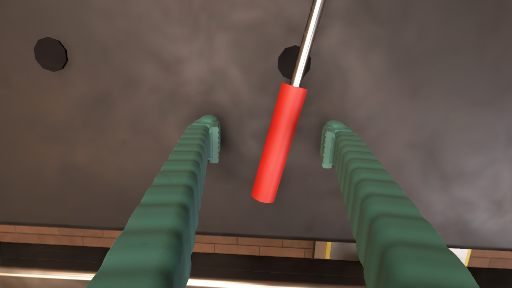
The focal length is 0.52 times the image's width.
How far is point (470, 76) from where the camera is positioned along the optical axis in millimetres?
288

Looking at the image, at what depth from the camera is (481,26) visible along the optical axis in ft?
0.904

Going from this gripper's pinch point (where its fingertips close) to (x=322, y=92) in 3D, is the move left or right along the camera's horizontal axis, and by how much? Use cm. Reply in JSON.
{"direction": "right", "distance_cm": 5.7}

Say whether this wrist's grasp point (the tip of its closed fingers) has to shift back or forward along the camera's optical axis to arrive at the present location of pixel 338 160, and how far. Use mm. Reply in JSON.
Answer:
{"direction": "back", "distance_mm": 67}

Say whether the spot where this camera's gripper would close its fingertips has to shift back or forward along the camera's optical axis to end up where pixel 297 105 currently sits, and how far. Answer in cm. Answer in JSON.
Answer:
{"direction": "back", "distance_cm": 2.6}

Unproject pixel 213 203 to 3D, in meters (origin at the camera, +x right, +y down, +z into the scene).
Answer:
(-0.052, 0.073, 0.335)

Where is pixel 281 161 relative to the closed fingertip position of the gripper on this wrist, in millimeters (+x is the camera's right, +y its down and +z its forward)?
(11, 24, -10)

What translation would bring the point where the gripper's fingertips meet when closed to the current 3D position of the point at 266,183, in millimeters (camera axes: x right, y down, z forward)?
(-5, 48, -6)

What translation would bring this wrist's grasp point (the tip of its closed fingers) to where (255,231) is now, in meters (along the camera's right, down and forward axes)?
(-0.017, 0.115, 0.040)

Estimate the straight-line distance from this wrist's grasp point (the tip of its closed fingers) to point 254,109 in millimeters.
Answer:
38

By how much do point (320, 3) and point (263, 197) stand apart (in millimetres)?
204

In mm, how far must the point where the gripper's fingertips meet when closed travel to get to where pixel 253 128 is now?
24

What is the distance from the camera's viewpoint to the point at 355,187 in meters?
0.151

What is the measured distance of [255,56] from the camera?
0.291m

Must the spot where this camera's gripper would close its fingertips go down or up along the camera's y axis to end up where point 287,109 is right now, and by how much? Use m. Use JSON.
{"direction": "up", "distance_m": 0.030}

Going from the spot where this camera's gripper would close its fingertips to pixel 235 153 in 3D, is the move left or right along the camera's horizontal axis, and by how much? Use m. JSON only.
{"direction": "left", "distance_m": 0.040}

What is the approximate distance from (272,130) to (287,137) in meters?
0.017

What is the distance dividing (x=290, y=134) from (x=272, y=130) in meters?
0.019

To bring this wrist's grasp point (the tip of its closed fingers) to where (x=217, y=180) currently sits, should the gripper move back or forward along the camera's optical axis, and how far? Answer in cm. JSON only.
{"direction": "forward", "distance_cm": 2.5}

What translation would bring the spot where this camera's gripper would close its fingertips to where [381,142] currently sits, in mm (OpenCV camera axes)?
(126, 3, 6)
